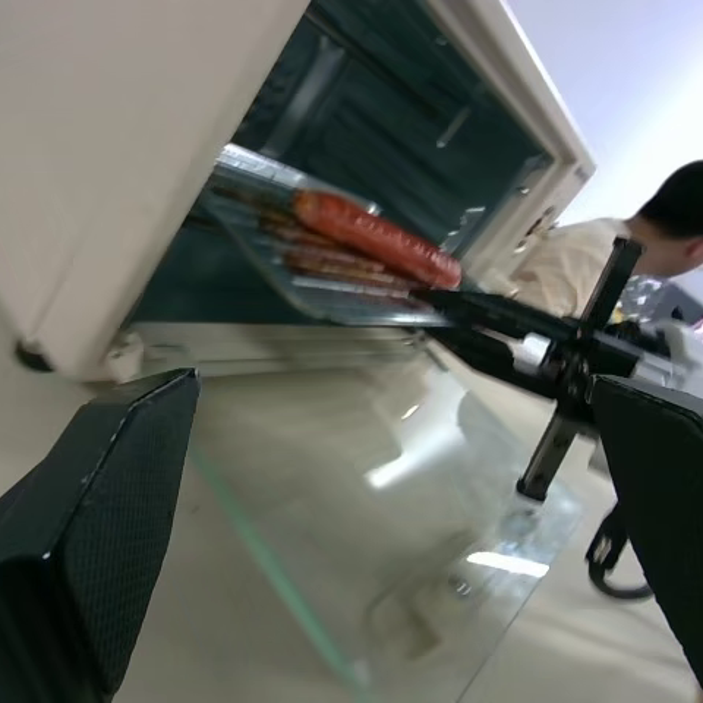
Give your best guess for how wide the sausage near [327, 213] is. 1.8 cm
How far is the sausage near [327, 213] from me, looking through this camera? 24.3 cm
